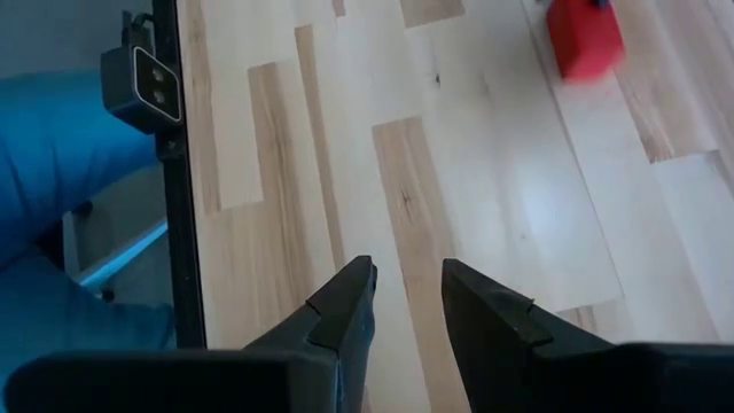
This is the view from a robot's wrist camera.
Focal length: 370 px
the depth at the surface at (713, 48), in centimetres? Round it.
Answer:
About 26 centimetres
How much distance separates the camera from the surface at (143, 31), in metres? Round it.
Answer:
About 0.29 metres
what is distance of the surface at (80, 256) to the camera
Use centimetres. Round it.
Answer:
About 125 centimetres
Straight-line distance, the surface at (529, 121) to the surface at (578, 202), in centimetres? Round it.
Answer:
About 7 centimetres
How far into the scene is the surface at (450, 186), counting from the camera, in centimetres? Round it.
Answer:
About 26 centimetres
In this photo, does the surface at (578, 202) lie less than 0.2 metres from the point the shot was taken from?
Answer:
No
